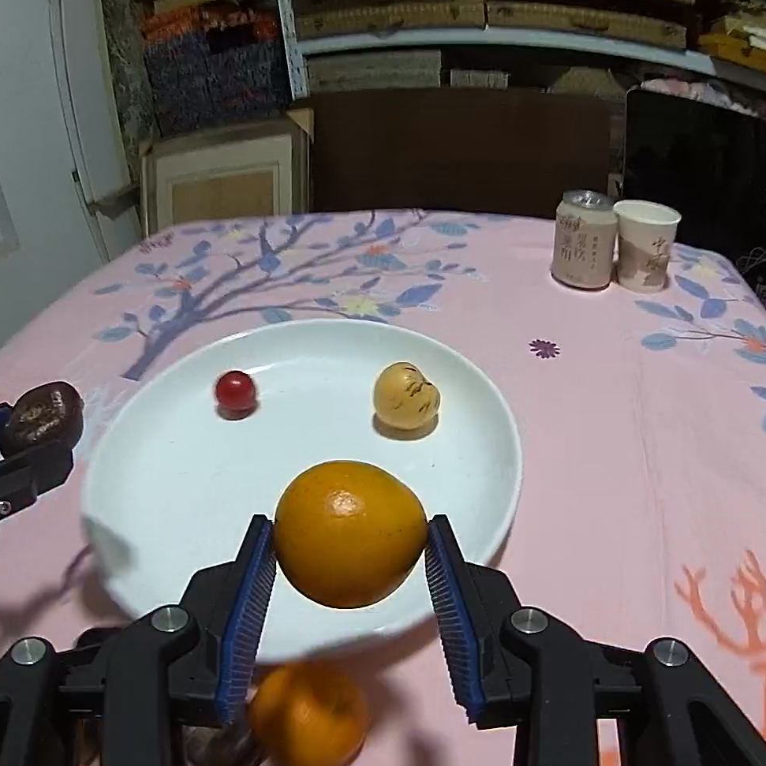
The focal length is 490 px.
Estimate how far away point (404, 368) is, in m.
0.296
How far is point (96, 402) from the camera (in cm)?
38.3
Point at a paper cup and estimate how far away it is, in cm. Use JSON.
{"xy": [648, 226], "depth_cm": 38.7}
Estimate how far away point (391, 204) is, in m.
1.302
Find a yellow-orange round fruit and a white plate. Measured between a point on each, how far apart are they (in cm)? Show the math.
Yellow-orange round fruit: at (350, 528), depth ~ 10.5 cm
White plate: at (180, 479), depth ~ 29.7 cm
Gap across the image ~ 11.2 cm
Depth gap = 29.7 - 10.5 = 19.2 cm
Distance = sqrt(gap across the image**2 + depth gap**2) = sqrt(11.2**2 + 19.2**2) = 22.2 cm
